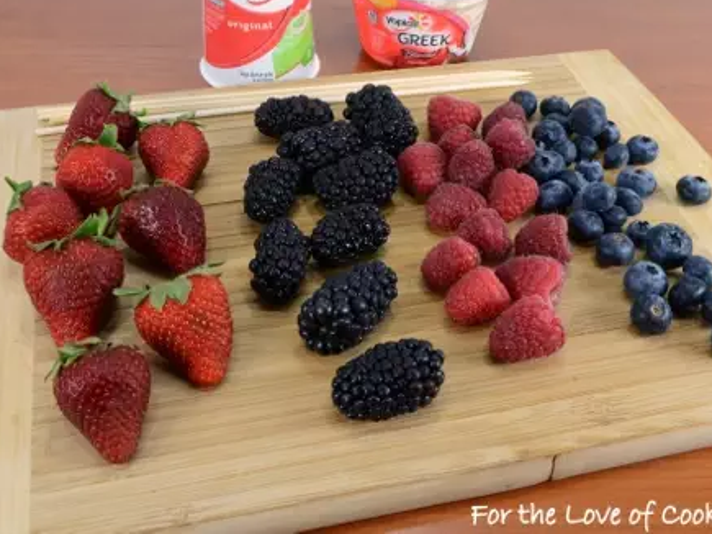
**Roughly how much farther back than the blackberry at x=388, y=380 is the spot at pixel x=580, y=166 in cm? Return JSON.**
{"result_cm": 10.3}

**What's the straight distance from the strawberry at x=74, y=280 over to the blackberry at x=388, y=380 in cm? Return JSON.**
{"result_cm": 10.3}

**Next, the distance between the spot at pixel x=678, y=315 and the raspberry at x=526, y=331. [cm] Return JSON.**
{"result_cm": 5.8}

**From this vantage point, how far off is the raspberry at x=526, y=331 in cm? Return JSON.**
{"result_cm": 44.9}

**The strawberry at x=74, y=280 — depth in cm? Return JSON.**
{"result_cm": 44.8}

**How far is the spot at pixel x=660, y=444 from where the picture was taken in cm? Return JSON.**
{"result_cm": 43.7}

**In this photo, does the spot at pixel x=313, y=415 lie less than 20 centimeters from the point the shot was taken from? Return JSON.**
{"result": false}

